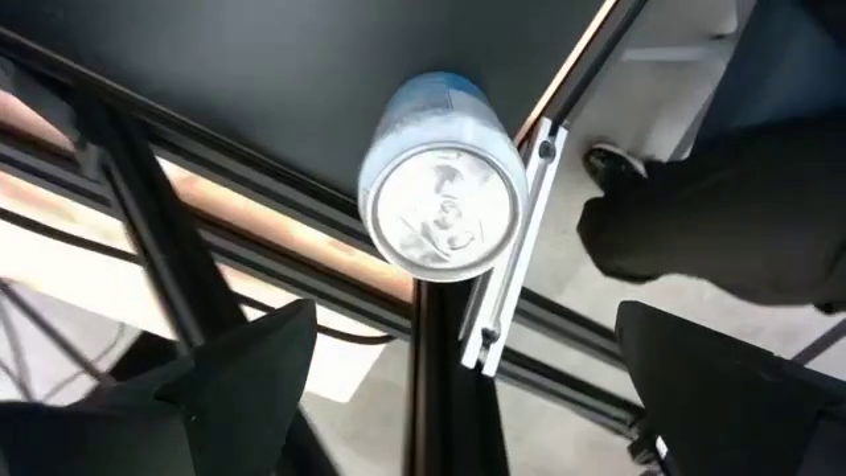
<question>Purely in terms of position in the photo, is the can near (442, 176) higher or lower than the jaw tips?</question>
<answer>Higher</answer>
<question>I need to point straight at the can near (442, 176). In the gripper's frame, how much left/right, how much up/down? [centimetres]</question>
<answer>Left: 0.6 centimetres / up: 2.9 centimetres</answer>
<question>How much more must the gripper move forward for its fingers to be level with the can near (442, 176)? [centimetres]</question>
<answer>3.5 centimetres</answer>
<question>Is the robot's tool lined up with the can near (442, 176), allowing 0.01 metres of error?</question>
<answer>Nope</answer>
